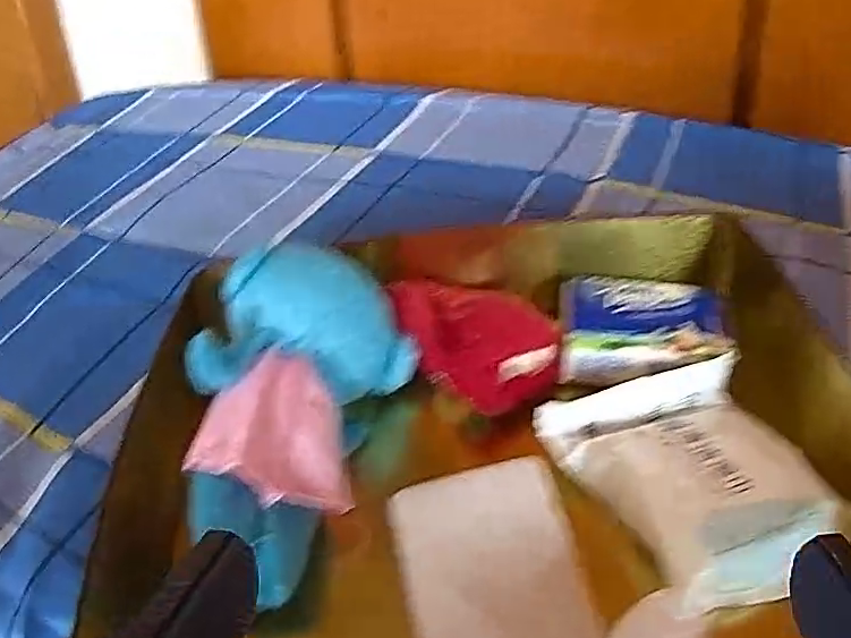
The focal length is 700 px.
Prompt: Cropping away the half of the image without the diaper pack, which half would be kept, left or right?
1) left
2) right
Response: 2) right

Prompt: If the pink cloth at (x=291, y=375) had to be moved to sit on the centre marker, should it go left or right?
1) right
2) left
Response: 1) right

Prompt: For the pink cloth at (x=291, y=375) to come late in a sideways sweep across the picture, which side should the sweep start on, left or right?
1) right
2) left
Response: 1) right

